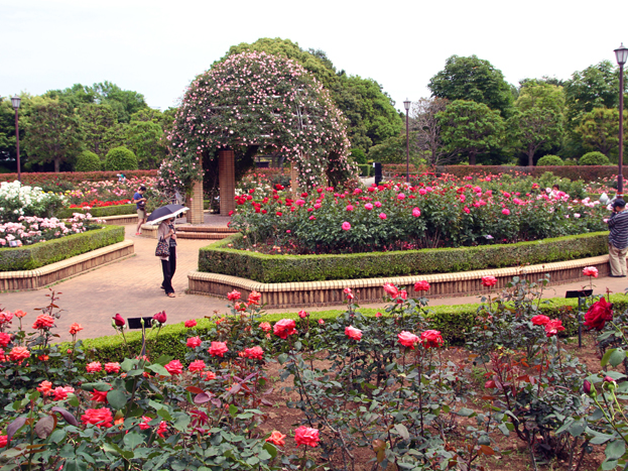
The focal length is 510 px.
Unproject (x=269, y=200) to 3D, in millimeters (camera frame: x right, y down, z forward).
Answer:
(-808, -644, 9381)

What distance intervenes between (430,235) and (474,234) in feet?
2.50

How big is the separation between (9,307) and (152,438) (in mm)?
6722

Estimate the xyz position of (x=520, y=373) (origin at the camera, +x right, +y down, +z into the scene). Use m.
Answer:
(1.55, 1.04, 3.79)

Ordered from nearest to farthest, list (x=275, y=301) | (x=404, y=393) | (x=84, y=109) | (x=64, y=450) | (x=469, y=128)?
1. (x=64, y=450)
2. (x=404, y=393)
3. (x=275, y=301)
4. (x=469, y=128)
5. (x=84, y=109)

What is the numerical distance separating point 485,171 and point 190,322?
31377 mm

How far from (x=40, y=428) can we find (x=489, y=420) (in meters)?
2.24

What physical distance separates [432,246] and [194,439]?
6716 millimetres

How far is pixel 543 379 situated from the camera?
3.59m

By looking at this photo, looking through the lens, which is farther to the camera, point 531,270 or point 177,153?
point 177,153

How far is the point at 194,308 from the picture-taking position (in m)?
7.68

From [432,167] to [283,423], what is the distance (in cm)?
3279

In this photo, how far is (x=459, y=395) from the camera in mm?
3215

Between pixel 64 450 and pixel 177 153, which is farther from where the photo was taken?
pixel 177 153

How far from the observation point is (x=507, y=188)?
48.7 ft

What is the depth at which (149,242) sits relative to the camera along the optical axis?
48.3 feet

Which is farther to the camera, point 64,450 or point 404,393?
point 404,393

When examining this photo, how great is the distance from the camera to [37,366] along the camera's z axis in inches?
145

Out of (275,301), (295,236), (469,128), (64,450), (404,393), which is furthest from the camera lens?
(469,128)

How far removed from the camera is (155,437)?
238 centimetres

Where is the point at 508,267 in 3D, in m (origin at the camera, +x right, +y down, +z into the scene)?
(3.16, 0.52, 8.21)

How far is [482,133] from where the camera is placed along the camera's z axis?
36.5 metres

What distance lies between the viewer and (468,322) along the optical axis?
576 centimetres
